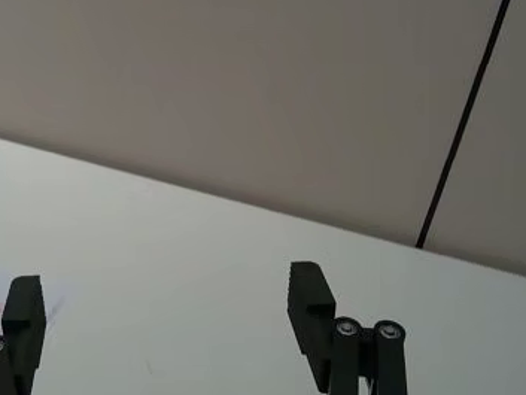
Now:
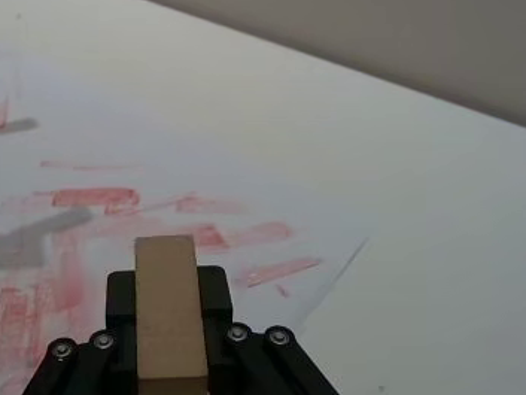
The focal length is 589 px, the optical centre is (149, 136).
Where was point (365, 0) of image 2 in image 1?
[66, 102]
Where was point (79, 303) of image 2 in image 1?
out of view
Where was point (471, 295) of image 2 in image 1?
[133, 327]
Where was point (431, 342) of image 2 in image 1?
[99, 369]
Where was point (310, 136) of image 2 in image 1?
[27, 221]
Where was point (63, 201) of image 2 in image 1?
out of view
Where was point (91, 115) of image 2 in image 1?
out of view
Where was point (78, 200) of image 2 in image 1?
out of view
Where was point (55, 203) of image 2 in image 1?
out of view
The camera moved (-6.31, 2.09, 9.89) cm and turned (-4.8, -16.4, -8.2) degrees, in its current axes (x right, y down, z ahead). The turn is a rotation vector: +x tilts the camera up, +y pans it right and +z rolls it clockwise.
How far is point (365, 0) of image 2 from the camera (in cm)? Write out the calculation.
In image 1: (66, 102)
Lens distortion: small
Corrected for the turn = (66, 102) rotated by (4.8, 16.4, 8.2) degrees = (245, 52)
Parallax in x = 245 − 365 = -120 px
Pixels from centre = 245 − 149 = 96 px
Depth = (focal length × move right − pixels from centre × move ahead) ÷ parallax = (589 × (-6.31) − 96 × 9.89) ÷ (-120) = (-3716.59 − 949.44) ÷ (-120) = -4666.03 ÷ (-120) = 38.9 cm
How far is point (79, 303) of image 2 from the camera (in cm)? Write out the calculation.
In image 1: out of view, so can't triangulate
Depth ≈ 24.3 cm
